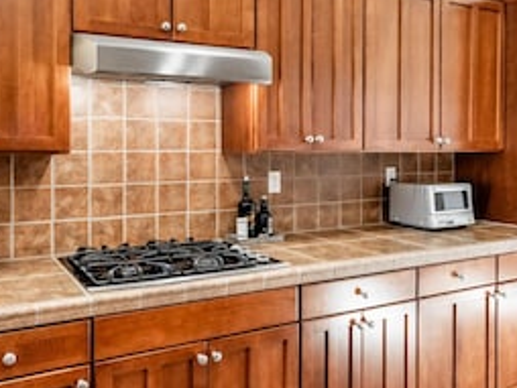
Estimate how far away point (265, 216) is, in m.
2.680
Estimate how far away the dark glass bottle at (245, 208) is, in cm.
266.6
